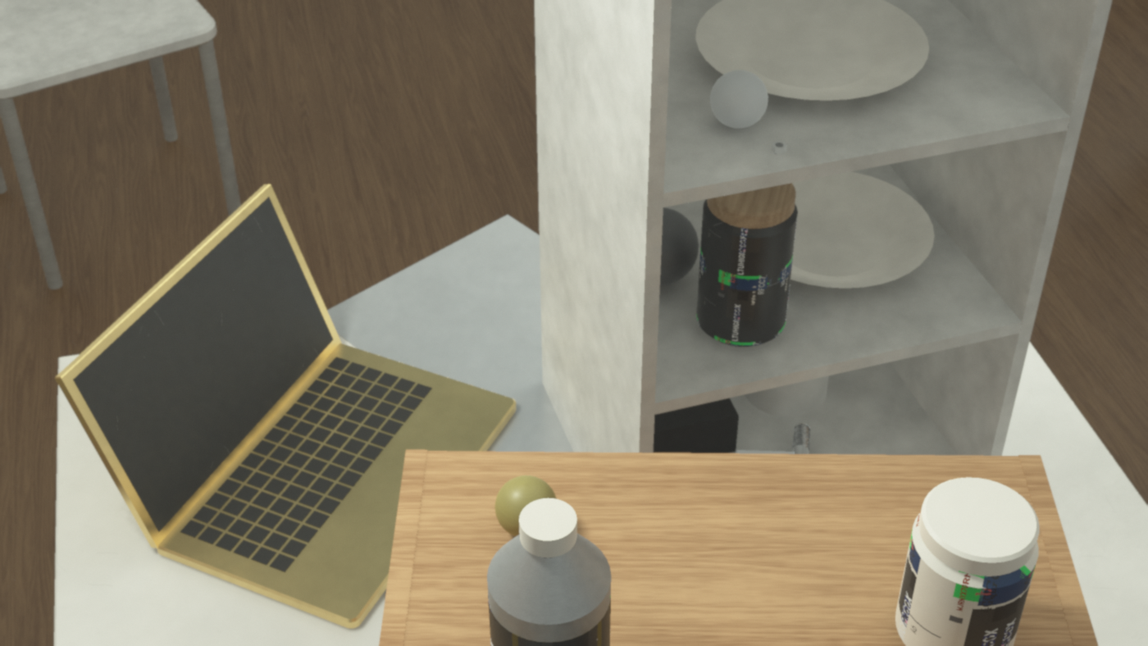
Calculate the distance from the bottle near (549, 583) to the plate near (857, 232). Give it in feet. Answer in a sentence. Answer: The distance is about 2.2 feet.
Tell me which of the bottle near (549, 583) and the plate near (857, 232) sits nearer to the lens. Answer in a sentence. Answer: The closer one is the bottle.
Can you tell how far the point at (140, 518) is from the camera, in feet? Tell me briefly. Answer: About 4.5 feet from the camera.
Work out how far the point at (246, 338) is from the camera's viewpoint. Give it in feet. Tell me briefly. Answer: 4.9 feet from the camera.
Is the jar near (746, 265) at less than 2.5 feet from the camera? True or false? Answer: false
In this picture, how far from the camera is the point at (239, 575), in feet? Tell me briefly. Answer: Looks like 4.5 feet.
